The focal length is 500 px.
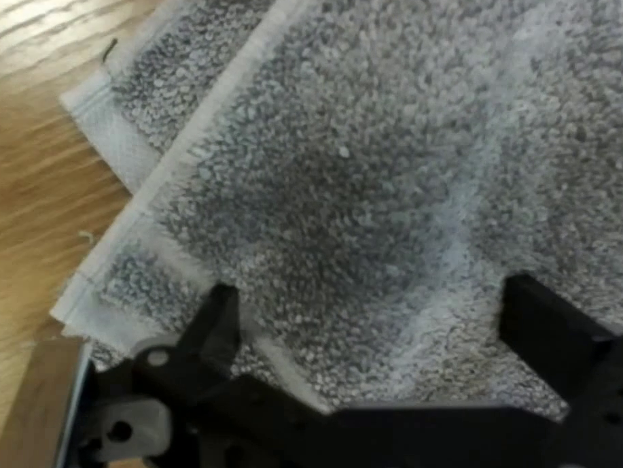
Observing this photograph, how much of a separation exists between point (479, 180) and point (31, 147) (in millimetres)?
141

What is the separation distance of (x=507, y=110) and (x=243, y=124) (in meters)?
0.083

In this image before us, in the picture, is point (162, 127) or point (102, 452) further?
point (162, 127)

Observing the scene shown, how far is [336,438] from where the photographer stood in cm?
8.0

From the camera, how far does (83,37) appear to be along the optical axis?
0.141 meters

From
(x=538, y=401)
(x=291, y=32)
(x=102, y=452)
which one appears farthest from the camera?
(x=538, y=401)

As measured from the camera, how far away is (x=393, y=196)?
0.525 feet

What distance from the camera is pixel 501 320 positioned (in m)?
0.169

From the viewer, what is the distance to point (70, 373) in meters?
0.100

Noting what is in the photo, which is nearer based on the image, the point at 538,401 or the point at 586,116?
the point at 586,116

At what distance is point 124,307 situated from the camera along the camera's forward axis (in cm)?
15.8

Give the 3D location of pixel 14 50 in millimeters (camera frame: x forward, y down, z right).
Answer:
(140, -53, -86)

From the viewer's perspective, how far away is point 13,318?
159 mm

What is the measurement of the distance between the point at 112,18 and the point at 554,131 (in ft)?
0.459

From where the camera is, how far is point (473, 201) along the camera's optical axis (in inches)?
6.60

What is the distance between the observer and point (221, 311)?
133 millimetres

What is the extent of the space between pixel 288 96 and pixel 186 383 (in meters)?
0.090

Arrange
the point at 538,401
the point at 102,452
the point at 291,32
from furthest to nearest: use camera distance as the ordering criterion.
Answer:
the point at 538,401 > the point at 291,32 > the point at 102,452

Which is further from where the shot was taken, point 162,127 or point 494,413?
point 162,127

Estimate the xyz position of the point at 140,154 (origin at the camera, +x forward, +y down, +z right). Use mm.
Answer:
(150, -24, -52)

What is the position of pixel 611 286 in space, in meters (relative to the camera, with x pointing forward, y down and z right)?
(0.178, 0.018, 0.103)

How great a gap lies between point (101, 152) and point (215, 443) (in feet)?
0.311
